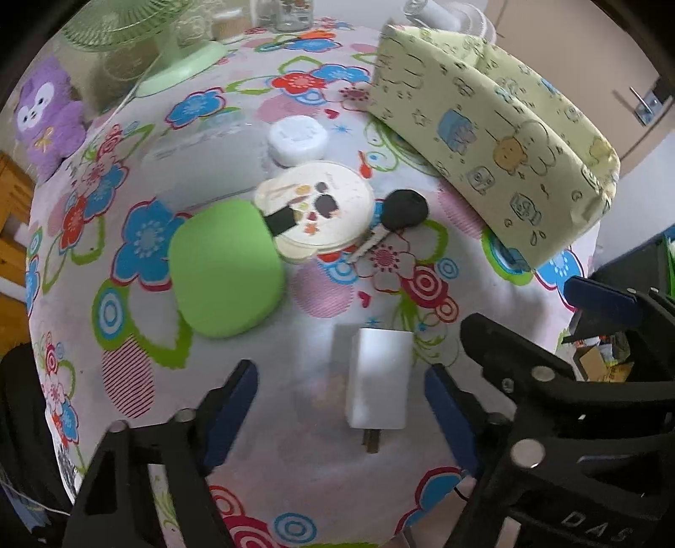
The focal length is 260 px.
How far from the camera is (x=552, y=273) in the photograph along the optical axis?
172 mm

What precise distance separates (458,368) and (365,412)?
0.077 metres

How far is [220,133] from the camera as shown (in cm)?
12.4

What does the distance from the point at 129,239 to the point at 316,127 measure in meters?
0.176

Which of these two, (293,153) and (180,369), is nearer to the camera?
(180,369)

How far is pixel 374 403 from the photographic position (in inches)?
4.13

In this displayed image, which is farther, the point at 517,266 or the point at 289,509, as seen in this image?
the point at 517,266

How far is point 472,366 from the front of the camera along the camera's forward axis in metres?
0.148

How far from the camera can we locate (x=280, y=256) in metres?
0.157

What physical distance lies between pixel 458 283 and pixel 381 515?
0.163 meters

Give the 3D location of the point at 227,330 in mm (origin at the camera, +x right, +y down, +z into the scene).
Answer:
(-66, 21, 140)

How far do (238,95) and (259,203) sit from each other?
0.180 meters

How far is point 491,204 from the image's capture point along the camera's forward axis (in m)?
0.156

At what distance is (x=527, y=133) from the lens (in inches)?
3.79

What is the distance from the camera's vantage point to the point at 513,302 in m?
0.162

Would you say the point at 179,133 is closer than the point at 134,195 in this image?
Yes

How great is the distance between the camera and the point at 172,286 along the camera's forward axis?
150 millimetres

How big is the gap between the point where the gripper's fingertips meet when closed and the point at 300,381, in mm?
29

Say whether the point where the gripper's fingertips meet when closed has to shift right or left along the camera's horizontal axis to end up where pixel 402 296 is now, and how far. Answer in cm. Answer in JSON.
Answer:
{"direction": "right", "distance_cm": 3.9}

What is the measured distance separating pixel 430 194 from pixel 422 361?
0.406 feet

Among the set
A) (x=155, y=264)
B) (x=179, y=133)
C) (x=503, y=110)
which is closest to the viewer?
(x=503, y=110)

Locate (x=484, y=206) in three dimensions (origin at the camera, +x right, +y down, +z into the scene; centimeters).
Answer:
(10.7, -6.5, 16.3)

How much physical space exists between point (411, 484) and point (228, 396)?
0.126m

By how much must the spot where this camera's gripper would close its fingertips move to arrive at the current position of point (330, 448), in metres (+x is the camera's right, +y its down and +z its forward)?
(-0.005, 0.054, 0.000)

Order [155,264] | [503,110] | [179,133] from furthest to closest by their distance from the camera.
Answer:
[155,264], [179,133], [503,110]

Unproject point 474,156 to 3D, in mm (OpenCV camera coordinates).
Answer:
(92, -95, 142)

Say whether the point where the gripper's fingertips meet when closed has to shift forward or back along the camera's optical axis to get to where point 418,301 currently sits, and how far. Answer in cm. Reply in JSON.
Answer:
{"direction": "forward", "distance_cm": 2.7}
